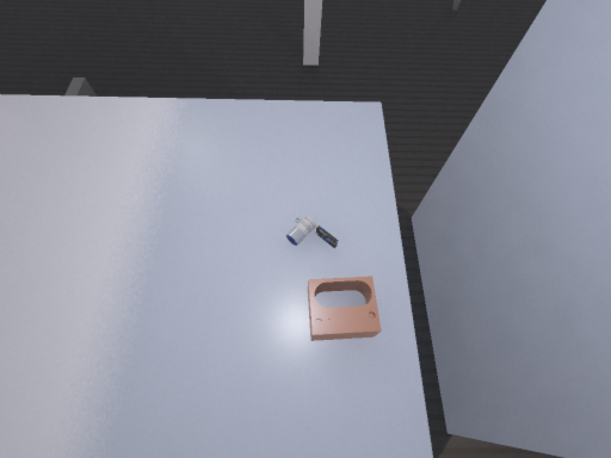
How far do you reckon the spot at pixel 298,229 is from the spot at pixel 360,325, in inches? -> approx. 9.1 inches
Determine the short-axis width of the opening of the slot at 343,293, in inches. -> approx. 1.9 inches
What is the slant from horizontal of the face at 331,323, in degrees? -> approx. 0°
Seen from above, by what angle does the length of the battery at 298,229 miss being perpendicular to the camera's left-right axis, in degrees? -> approx. 38°
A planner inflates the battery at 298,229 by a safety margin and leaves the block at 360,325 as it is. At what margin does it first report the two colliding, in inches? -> approx. 3.6 inches
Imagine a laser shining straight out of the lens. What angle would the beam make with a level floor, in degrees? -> approx. 62°
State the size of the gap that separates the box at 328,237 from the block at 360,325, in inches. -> approx. 3.4 inches
